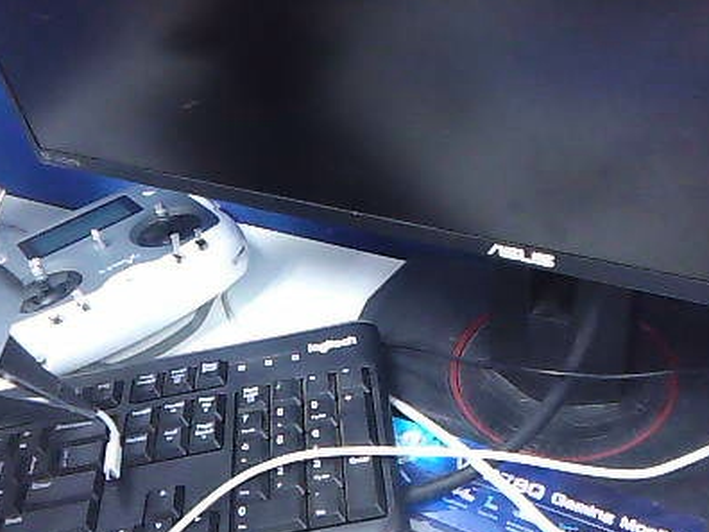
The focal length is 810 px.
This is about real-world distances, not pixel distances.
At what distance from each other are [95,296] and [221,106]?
0.189m

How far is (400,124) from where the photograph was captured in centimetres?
33.8

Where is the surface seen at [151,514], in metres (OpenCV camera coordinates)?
(-0.102, 0.124, 0.411)

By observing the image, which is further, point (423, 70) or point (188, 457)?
point (188, 457)

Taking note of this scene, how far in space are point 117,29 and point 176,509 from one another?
0.778 ft

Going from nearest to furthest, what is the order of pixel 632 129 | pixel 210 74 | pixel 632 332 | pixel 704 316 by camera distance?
pixel 632 129
pixel 210 74
pixel 632 332
pixel 704 316

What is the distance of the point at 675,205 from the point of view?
0.300 m

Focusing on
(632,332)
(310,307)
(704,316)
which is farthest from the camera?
(310,307)

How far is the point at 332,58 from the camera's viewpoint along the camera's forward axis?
0.331 m

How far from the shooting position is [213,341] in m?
0.551

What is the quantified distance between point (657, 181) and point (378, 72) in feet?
0.374

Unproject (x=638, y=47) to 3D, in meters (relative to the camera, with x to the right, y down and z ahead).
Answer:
(0.092, -0.071, 0.264)

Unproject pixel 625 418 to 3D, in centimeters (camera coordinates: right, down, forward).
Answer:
(14.4, 8.1, 43.8)

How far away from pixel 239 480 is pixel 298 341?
102 millimetres

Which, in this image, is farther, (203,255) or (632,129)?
(203,255)

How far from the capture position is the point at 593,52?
10.76 inches

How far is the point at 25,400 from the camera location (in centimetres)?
49.6

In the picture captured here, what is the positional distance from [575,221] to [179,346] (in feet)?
1.035

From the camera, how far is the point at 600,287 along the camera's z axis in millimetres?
386

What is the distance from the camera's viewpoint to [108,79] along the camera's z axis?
16.33 inches

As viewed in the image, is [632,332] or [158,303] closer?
[632,332]

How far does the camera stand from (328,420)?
43.6 centimetres

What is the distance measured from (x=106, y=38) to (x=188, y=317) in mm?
212
